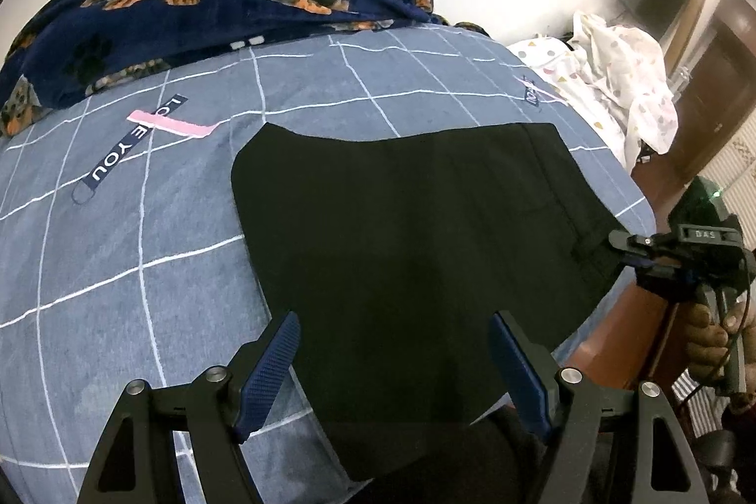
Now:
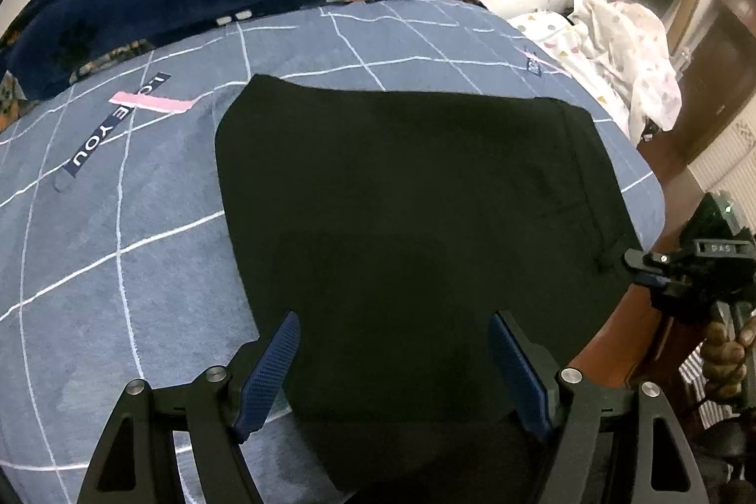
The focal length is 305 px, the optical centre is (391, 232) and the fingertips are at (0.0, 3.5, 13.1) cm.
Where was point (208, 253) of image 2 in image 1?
[227, 273]
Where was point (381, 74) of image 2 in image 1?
[387, 107]
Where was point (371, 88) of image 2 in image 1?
[377, 122]
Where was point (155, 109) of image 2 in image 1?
[173, 131]
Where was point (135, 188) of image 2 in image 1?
[157, 208]
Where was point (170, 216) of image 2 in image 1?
[191, 238]
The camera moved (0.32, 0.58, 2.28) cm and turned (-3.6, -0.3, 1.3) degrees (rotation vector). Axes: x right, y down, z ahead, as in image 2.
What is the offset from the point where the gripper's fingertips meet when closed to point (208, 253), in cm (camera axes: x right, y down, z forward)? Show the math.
Same point in image 1: (227, 273)
Lens distortion: too large to triangulate
Estimated depth ≈ 15.6 cm
Right of the camera ≈ -10.8 cm
Down from the camera ≈ 1.3 cm
Offset = (right, down, depth) - fingertips = (-10.8, 1.3, 15.6) - (0.0, 3.5, 13.1) = (-10.8, -2.2, 2.5) cm
Between the fingers? no
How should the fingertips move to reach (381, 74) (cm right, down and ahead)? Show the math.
Same point in image 1: (387, 107)
Lens distortion: too large to triangulate
Estimated depth ≈ 28.2 cm
Right of the camera ≈ -1.0 cm
Down from the camera ≈ -16.1 cm
Offset = (right, down, depth) - fingertips = (-1.0, -16.1, 28.2) - (0.0, 3.5, 13.1) = (-1.0, -19.6, 15.1) cm
Between the fingers? no
